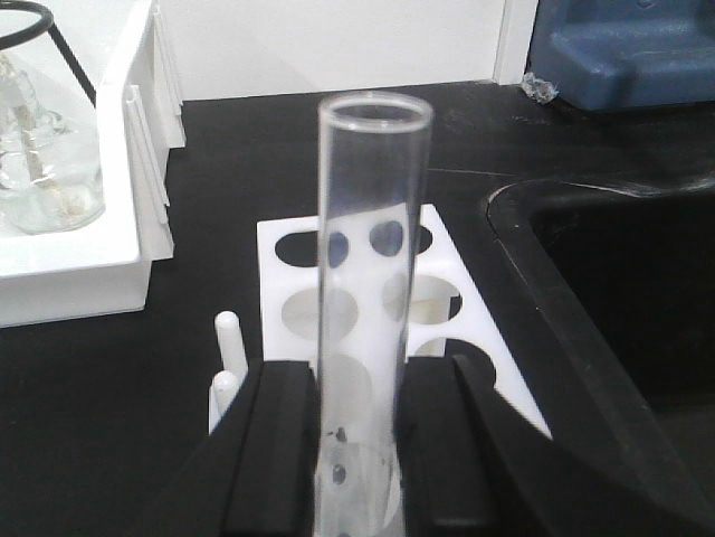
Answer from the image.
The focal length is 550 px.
- Tell me how far into the scene the spot at pixel (627, 235) sits, measured from the camera. Round it.
- 16 inches
- So how far away from us is the spot at pixel (355, 216) in this picture? Round it.
- 4 inches
- Depth reading at the spot at pixel (324, 69)? Round it.
- 20 inches
- Is the spot at pixel (99, 417) nearer to the point the photo was taken from than the spot at pixel (563, 313)? Answer yes or no.
- yes
